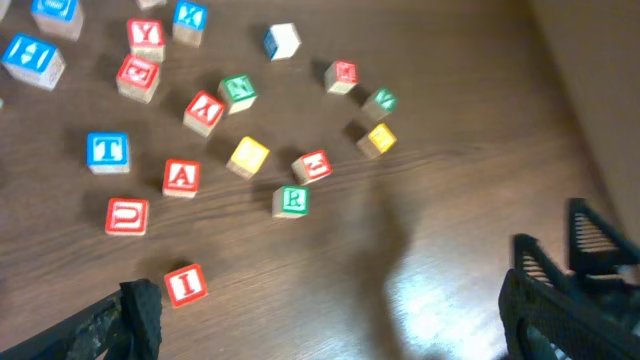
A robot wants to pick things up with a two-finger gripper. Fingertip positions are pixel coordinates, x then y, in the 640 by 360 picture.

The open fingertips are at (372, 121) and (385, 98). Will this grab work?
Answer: Yes

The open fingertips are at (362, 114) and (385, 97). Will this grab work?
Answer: Yes

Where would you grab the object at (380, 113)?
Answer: [[361, 94], [388, 118]]

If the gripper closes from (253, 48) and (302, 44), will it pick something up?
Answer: Yes

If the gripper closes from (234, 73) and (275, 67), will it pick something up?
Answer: No

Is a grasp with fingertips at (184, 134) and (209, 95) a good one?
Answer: Yes

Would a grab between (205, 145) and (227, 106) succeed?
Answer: No

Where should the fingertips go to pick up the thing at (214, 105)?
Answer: [[181, 104], [224, 131]]

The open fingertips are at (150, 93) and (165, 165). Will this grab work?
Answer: No

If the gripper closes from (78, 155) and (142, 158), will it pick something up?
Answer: Yes

